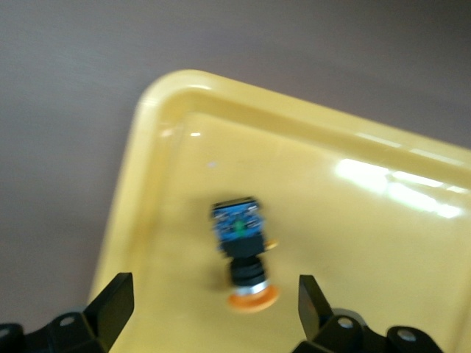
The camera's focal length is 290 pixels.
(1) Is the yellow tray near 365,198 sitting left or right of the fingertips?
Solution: right
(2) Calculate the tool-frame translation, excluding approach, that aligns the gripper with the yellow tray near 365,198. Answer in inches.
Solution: right: 4.7, up: 1.3
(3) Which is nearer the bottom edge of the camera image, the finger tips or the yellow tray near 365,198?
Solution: the finger tips
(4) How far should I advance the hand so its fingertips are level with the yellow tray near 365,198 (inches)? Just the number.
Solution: 3.0
